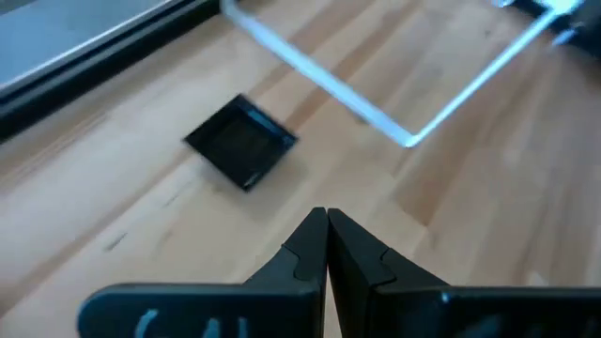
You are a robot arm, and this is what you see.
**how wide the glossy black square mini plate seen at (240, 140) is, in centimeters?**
Approximately 5.8cm.

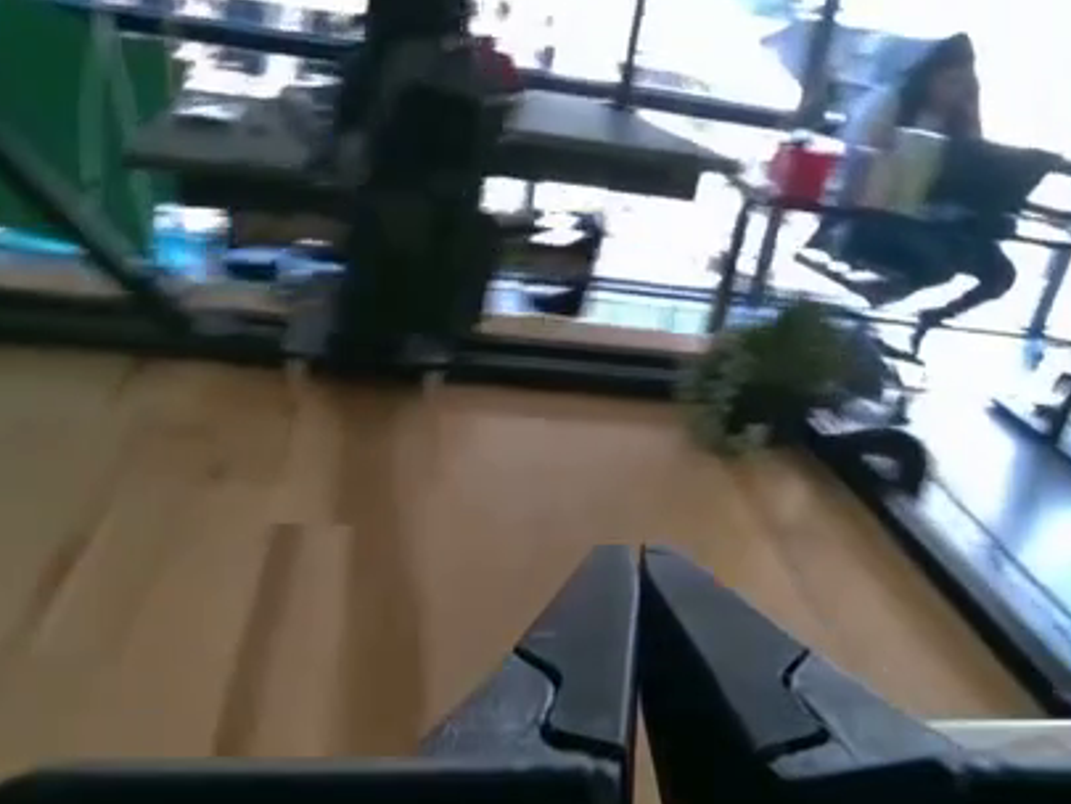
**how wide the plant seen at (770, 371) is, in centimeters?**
Approximately 9.0cm.

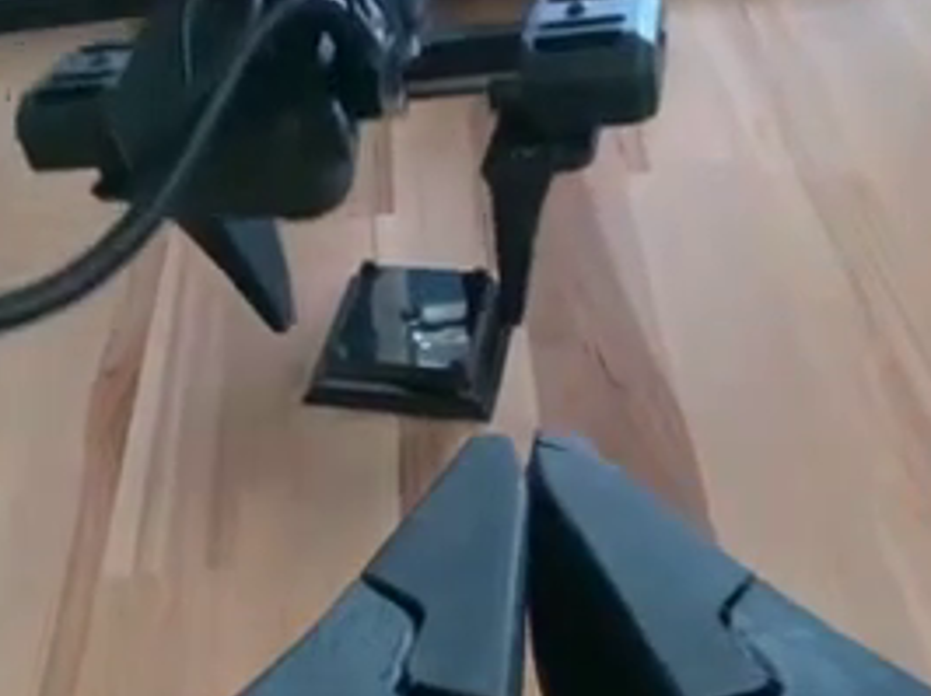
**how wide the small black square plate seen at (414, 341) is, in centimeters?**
Approximately 6.1cm.

